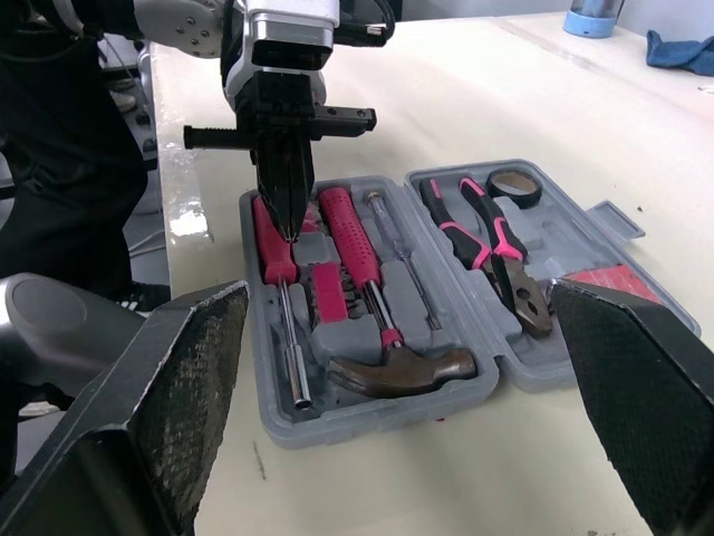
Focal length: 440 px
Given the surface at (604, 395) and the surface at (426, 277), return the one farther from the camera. the surface at (426, 277)
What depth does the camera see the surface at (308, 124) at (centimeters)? 27cm
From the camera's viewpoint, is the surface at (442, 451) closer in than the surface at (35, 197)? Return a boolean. true
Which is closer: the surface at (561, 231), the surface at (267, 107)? the surface at (267, 107)
